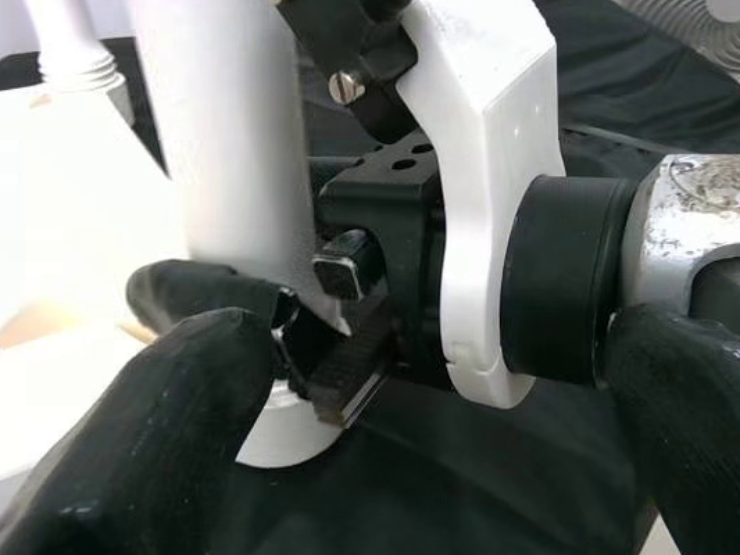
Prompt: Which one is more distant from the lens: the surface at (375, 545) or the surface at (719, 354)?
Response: Between the surface at (719, 354) and the surface at (375, 545), the one that lies farther from the camera is the surface at (375, 545).

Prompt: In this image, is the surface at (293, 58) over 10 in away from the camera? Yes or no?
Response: No.

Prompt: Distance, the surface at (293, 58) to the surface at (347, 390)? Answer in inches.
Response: In the real scene, the surface at (293, 58) and the surface at (347, 390) are separated by 3.3 in, point to point.

